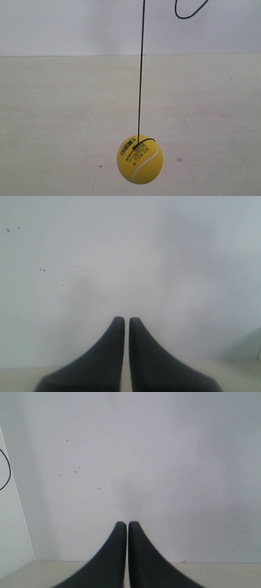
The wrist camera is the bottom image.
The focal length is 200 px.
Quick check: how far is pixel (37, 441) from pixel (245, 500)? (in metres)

0.780 m.

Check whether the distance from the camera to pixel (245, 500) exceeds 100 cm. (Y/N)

N.

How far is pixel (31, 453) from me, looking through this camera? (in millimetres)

851 mm.

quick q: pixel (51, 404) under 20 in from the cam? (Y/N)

N.

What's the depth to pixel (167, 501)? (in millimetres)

680 mm.

